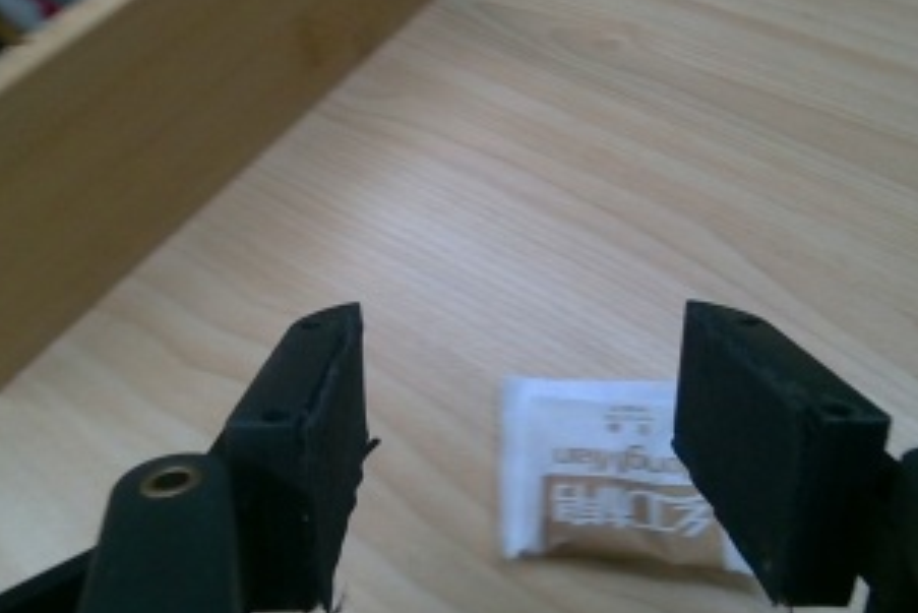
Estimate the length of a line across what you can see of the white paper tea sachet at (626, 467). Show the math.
Physical size ≈ 4.7 cm
Edges: (624, 556), (628, 383)
Apparent size = √((628 − 624)² + (556 − 383)²) = 173 px
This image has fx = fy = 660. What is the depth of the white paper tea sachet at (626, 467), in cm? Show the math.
Distance = focal length × physical size / apparent size = 660 × 4.7 / 173 = 17.9 cm
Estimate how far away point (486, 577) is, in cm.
16.6
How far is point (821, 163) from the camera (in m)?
0.22
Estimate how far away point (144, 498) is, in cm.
6.3
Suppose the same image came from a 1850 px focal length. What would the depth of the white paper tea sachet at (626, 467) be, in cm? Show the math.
Distance = focal length × physical size / apparent size = 1850 × 4.7 / 173 = 50.3 cm
